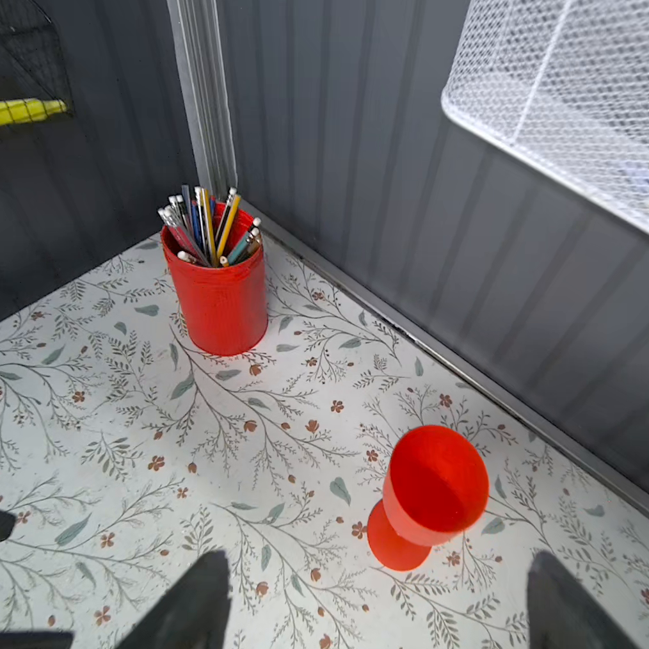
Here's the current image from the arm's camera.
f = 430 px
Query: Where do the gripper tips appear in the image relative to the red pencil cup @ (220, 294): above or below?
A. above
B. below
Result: B.
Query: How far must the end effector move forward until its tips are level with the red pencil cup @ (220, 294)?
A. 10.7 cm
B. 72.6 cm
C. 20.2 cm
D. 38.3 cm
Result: D.
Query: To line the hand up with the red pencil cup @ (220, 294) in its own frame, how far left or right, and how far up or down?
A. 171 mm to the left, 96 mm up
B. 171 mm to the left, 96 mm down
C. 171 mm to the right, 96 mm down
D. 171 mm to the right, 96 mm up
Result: B.
